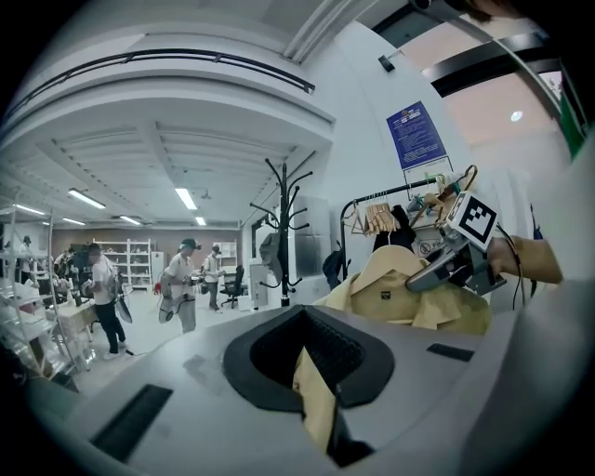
Input: Quick one: depth of pixel (222, 313)? Report lengths in cm. No need to be exact. Number only.
Output: 283
Input: Which one is more distant from the lens: pixel (370, 312) or pixel (184, 191)?
Output: pixel (184, 191)
Input: What's the range from the camera to pixel (231, 228)? Report lengths in cm. No need to be exact. Number only.
Output: 472
Input: Please give distance of pixel (184, 191) from pixel (370, 312). Report lengths in cm. No need to be exact. Number only.
Output: 282
Input: What is the direct line distance between pixel (415, 163) and pixel (231, 228)? Report lengths in cm. No need to be exact. Number only.
Output: 512
Input: Report the depth value at pixel (415, 163). Report lengths in cm. No need to be exact. Number only.
Output: 66
Input: how far away is pixel (387, 310) from the camera in this shot
Report lengths in cm. No need to be exact. Number only.
Output: 23
Input: In the actual world, pixel (387, 310) is how far from pixel (358, 187)? Report lengths in cm. No need to be exact. Number only.
Output: 105
